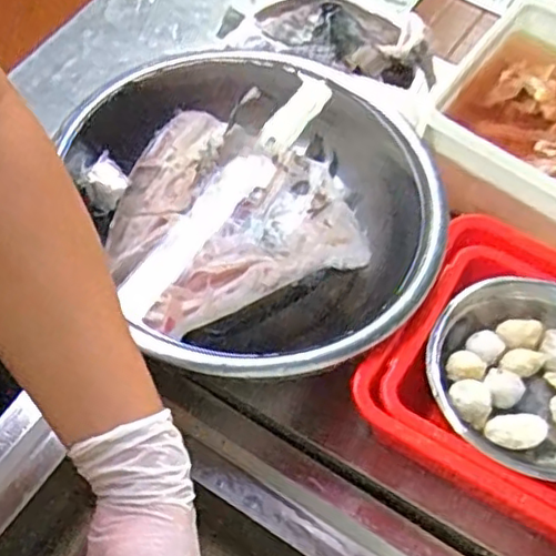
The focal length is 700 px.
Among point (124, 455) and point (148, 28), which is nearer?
point (124, 455)

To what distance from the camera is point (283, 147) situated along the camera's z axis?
695mm

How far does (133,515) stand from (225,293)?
24.3 cm

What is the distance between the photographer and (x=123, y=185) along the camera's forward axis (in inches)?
24.01

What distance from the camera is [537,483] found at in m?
0.52

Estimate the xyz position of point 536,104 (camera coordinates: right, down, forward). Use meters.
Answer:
(0.263, -0.174, 0.774)

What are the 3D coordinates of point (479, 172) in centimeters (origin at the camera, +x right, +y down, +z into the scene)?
(19.0, -9.7, 70.3)

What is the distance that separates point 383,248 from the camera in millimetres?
648

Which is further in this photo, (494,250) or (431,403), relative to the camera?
(494,250)

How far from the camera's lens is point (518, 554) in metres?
0.57

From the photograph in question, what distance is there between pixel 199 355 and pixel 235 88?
0.31 meters

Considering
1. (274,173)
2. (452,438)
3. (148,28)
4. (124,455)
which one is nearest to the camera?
(124,455)

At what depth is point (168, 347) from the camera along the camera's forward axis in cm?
52.3

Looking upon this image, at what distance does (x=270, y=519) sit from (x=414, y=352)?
0.19 m

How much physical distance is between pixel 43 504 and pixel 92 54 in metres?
0.53

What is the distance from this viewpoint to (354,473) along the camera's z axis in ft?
2.00

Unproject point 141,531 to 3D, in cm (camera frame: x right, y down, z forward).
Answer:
(-7.8, 14.5, 38.1)

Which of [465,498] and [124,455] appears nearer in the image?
[124,455]

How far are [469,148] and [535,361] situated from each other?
0.686 feet

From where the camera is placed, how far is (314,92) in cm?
70.5

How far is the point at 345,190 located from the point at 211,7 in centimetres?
37.2

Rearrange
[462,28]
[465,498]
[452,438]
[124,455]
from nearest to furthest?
1. [124,455]
2. [452,438]
3. [465,498]
4. [462,28]

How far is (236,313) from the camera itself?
0.57 m
